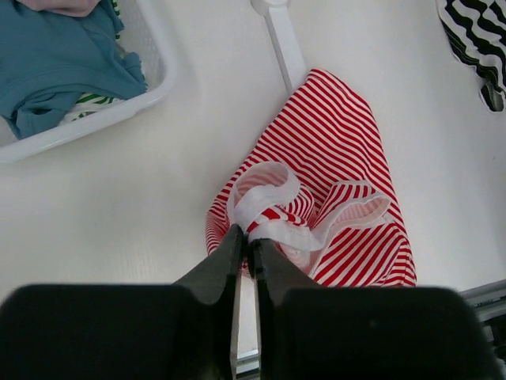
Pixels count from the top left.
Operator question: is the white basket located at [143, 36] on the right of the gripper?
A) Yes
B) No
Answer: B
Please say distance from gripper finger tip until the blue cloth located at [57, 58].
A) 6.5 inches
B) 1.8 inches
C) 12.4 inches
D) 3.4 inches
Answer: C
How far does the arm still need to advance before the fingertips are even with the white basket?
A) 10.9 inches
B) 5.1 inches
Answer: A
